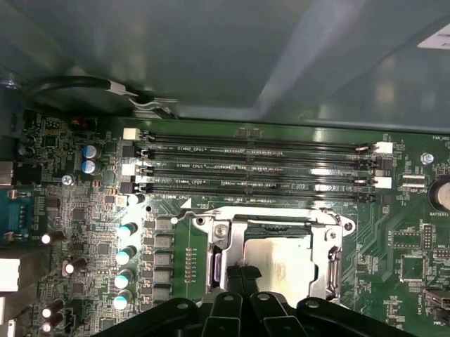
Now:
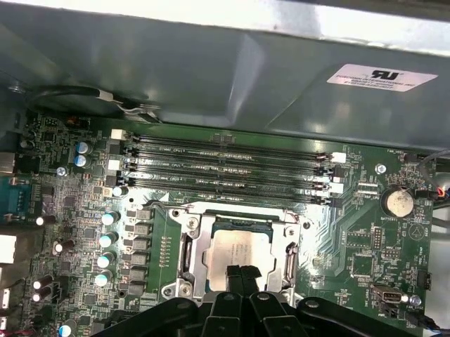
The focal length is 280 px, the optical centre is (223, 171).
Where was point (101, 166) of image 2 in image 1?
[112, 172]
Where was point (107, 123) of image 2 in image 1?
[117, 123]
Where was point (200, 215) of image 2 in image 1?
[228, 221]
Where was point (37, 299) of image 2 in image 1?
[48, 329]
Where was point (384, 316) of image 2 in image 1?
[441, 324]
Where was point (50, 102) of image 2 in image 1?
[52, 100]
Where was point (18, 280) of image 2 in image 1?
[25, 308]
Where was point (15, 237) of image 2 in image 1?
[18, 261]
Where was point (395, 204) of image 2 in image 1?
[447, 198]
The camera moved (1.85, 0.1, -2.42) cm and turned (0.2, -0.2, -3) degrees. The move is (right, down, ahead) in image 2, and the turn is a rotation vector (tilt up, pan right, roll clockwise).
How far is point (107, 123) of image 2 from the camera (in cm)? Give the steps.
Same point in image 1: (117, 123)
Lens distortion: small
Corrected for the turn = (117, 123) rotated by (-0.2, 0.2, 3) degrees = (121, 119)
Disparity in x = 121 - 107 = 14 px
Pixels from centre = 121 - 223 = -102 px
Depth = (focal length · move right - pixels from centre · move ahead) / disparity = (280 · 1.85 - (-102) · (-2.42)) / 14 = (518 - 246.84) / 14 = 271.16 / 14 = 19.4 cm
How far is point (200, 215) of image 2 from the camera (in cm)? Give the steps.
Same point in image 1: (228, 221)
Lens distortion: small
Corrected for the turn = (228, 221) rotated by (-0.2, 0.2, 3) degrees = (226, 222)
Disparity in x = 226 - 200 = 26 px
Pixels from centre = 226 - 223 = 3 px
Depth = (focal length · move right - pixels from centre · move ahead) / disparity = (280 · 1.85 - 3 · (-2.42)) / 26 = (518 - (-7.26)) / 26 = 525.26 / 26 = 20.2 cm
